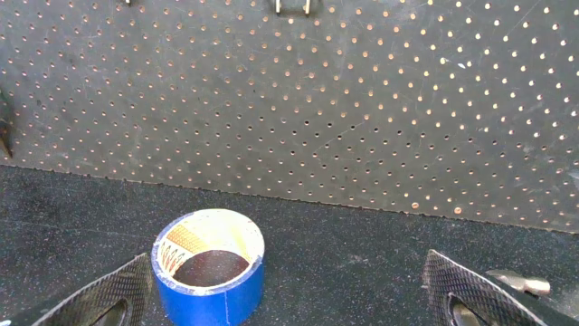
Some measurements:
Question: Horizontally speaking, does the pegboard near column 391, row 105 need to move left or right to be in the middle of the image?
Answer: Left

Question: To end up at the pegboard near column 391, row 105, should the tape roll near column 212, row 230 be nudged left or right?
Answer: Right

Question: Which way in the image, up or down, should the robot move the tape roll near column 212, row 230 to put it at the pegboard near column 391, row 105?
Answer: Up

